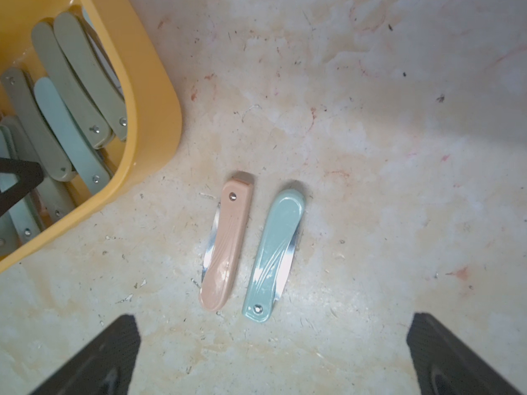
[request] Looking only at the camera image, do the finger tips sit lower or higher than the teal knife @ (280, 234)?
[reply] lower
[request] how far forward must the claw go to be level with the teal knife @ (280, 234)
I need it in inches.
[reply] 3.5 in
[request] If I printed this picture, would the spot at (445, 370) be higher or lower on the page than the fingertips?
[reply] lower
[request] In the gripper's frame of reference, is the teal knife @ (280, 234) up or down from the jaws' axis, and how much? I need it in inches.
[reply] 1.6 in down
